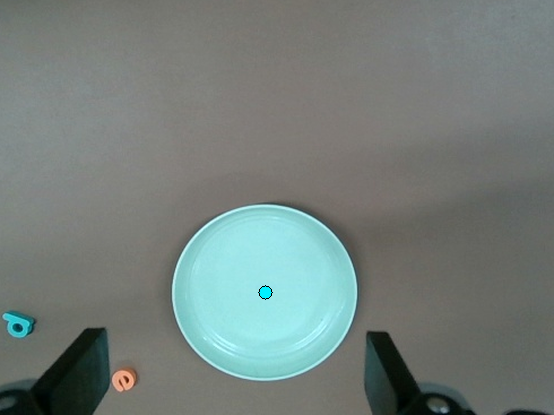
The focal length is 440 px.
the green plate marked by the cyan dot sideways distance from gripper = Right by 1 cm
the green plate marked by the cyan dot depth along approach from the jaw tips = 31 cm
